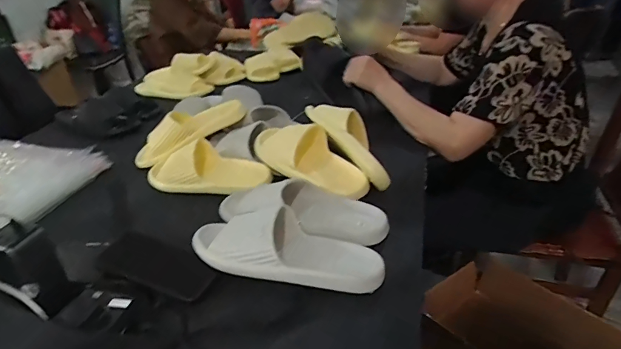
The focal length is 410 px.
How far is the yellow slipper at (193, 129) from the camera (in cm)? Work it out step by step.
Edge pixels: (134, 160), (242, 104)
Actual size across the line of sight ~ 24.9 cm
Apparent size = sqrt((242 - 134)**2 + (160 - 104)**2) = 122 px
Depth = focal length * actual size / apparent size = 410 * 24.9 / 122 = 83.7 cm
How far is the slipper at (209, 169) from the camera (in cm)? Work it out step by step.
Edge pixels: (148, 171), (272, 176)
Actual size across the line of sight ~ 23.6 cm
Apparent size = sqrt((272 - 148)**2 + (176 - 171)**2) = 124 px
Depth = focal length * actual size / apparent size = 410 * 23.6 / 124 = 78.0 cm
